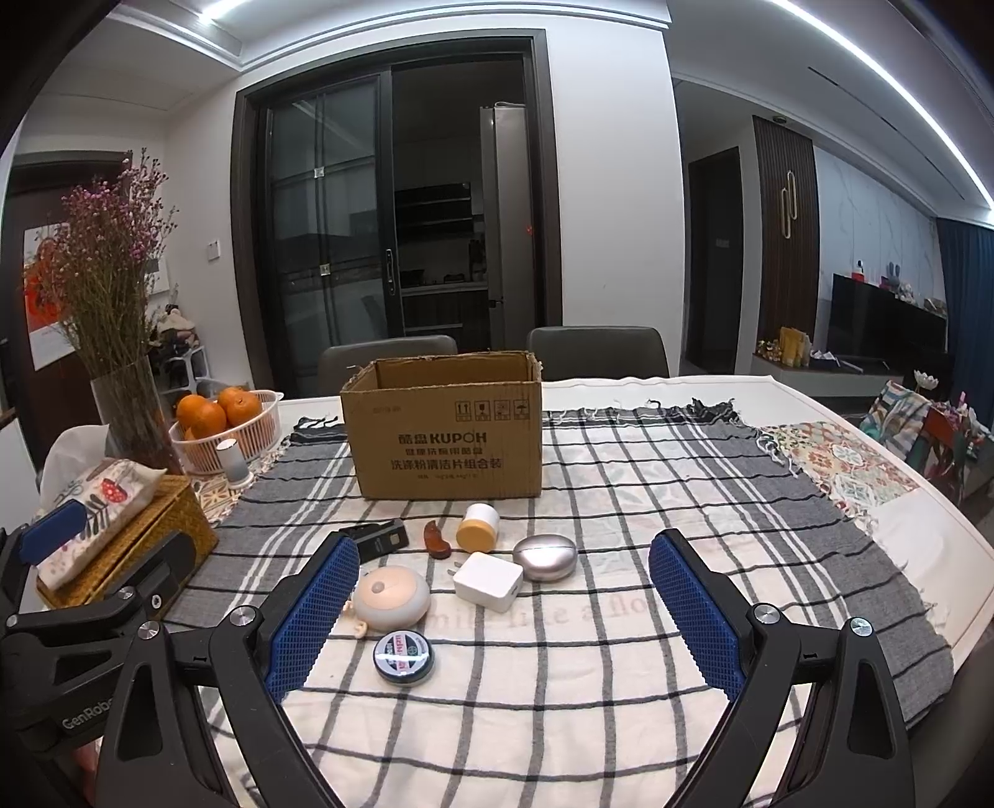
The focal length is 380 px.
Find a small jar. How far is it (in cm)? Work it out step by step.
Position in the image: (478, 527)
Edges: (458, 526), (498, 530)
Span in pixels = √((498 − 458)² + (530 − 526)²) = 40 px
Physical span ≈ 4.1 cm
Depth = focal length × physical span ÷ span in pixels = 380 × 4.1 ÷ 40 = 38.9 cm
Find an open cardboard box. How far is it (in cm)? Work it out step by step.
Position in the image: (445, 426)
Edges: (347, 432), (541, 423)
Span in pixels = √((541 − 347)² + (432 − 423)²) = 194 px
Physical span ≈ 22.8 cm
Depth = focal length × physical span ÷ span in pixels = 380 × 22.8 ÷ 194 = 44.7 cm
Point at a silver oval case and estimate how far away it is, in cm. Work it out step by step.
Position in the image: (545, 557)
Edges: (512, 558), (577, 558)
Span in pixels = 577 − 512 = 65 px
Physical span ≈ 6.1 cm
Depth = focal length × physical span ÷ span in pixels = 380 × 6.1 ÷ 65 = 35.7 cm
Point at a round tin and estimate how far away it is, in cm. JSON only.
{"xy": [404, 657], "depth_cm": 25.0}
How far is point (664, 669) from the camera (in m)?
0.240
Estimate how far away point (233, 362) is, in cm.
162.7
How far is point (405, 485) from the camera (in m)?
0.460
